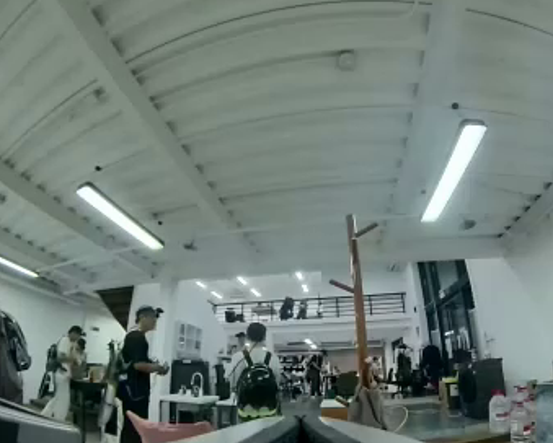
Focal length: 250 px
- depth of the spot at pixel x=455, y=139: 1.79 metres
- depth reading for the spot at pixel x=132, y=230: 2.96 metres
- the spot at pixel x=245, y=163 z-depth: 2.78 metres
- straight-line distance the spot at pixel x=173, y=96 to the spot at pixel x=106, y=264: 4.30 metres
